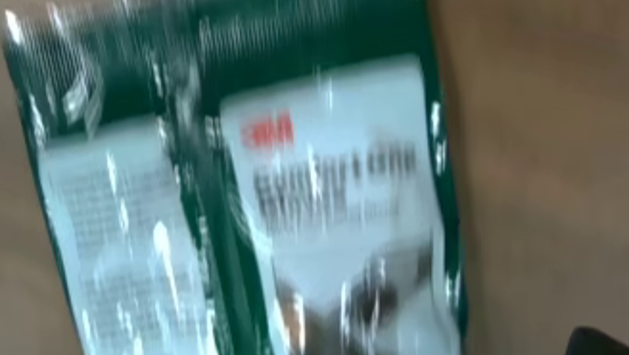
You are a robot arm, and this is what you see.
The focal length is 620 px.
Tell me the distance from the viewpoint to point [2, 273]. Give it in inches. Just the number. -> 8.7
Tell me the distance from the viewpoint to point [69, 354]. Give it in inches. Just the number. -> 8.9
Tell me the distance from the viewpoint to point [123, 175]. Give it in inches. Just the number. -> 7.6
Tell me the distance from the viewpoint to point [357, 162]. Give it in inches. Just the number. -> 7.1
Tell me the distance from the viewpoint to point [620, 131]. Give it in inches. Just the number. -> 7.7
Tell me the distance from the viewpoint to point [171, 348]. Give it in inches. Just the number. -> 8.0
